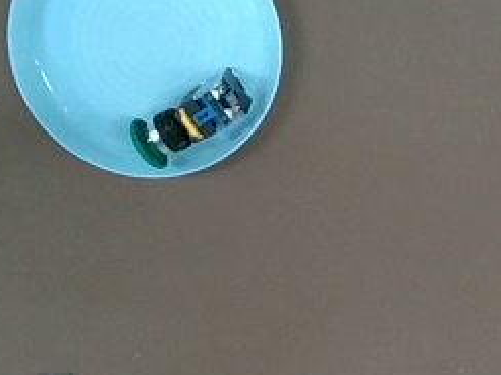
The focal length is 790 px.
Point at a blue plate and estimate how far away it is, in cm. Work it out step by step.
Location: (131, 9)
Edges: (9, 42), (282, 42)
Apparent size = 282 - 9 = 273 px
True size ≈ 18.4 cm
Distance = focal length · true size / apparent size = 790 · 18.4 / 273 = 53.2 cm
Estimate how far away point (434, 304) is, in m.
0.598
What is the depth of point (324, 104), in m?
0.558
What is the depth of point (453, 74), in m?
0.554
